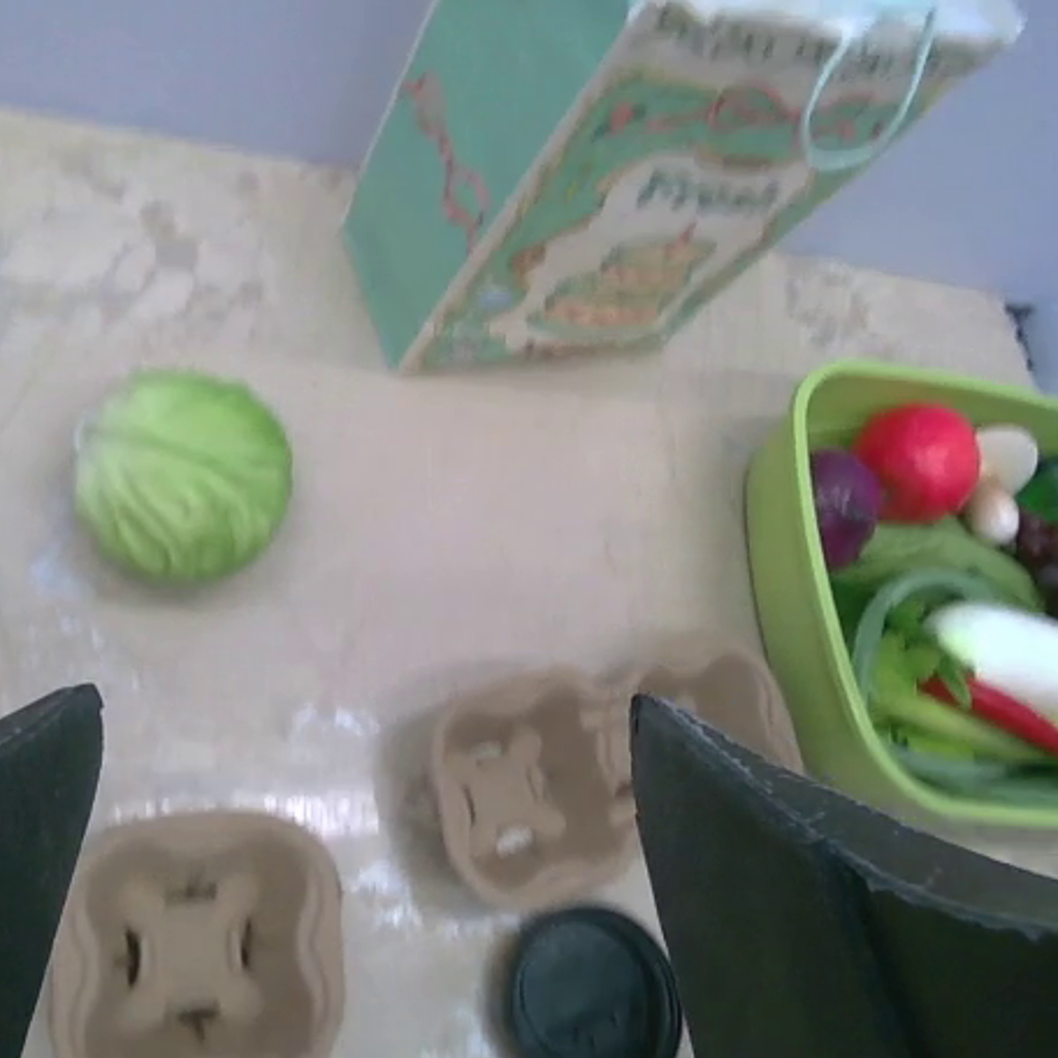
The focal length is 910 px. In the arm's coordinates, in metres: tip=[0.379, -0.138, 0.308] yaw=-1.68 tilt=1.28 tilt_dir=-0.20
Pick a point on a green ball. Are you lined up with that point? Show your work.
Green ball: pixel (182, 453)
Spot straight below the gripper: (201, 857)
Offset right in the picture ≈ -0.026 m
Offset up in the picture ≈ 0.160 m
Picture right, in the arm's axes = (cos(yaw), sin(yaw)) = (cos(-1.68), sin(-1.68)) = (-0.109, -0.994)
Picture up, in the arm's axes = (-sin(yaw), cos(yaw)) = (0.994, -0.109)
Move = offset right × picture right + offset up × picture up = -0.026 × (-0.109, -0.994) + 0.160 × (0.994, -0.109) = (0.162, 0.008) m
New position = tip + move = (0.379, -0.138) + (0.162, 0.008) = (0.541, -0.130) m
Length of the move = √(0.162² + 0.008²) = 0.162 m
Lined up (within 0.02 m)? 0.162 ≥ 0.02, so no
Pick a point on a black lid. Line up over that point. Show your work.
Black lid: pixel (590, 996)
Spot straight below the gripper: (201, 857)
Offset right in the picture ≈ 0.200 m
Offset up in the picture ≈ -0.052 m
Picture right, in the arm's axes = (cos(yaw), sin(yaw)) = (cos(-1.68), sin(-1.68)) = (-0.109, -0.994)
Picture up, in the arm's axes = (-sin(yaw), cos(yaw)) = (0.994, -0.109)
Move = offset right × picture right + offset up × picture up = 0.200 × (-0.109, -0.994) + (-0.052) × (0.994, -0.109) = (-0.073, -0.193) m
New position = tip + move = (0.379, -0.138) + (-0.073, -0.193) = (0.306, -0.331) m
Length of the move = √((-0.073)² + (-0.193)²) = 0.206 m
Lined up before the move (within 0.02 m)? 0.206 ≥ 0.02, so no
